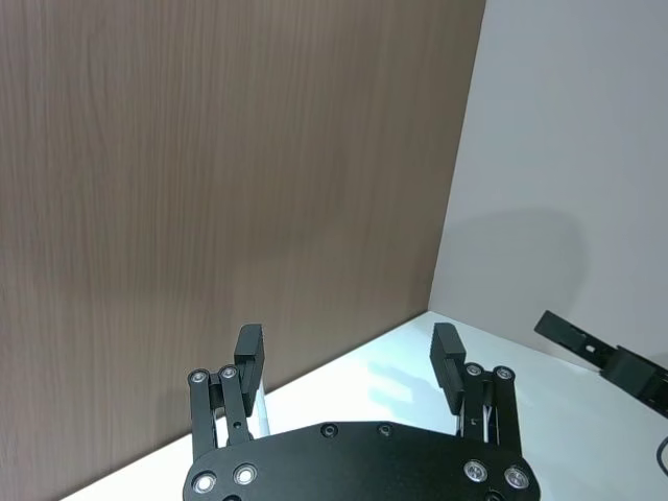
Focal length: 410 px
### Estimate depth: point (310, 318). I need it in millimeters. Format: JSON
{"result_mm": 562}

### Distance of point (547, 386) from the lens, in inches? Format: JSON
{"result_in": 26.5}

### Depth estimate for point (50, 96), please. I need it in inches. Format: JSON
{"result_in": 10.4}

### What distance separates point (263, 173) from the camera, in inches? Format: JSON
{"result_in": 16.8}

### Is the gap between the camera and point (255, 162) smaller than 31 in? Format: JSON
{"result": true}

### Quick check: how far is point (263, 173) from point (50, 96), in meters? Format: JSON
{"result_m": 0.198}

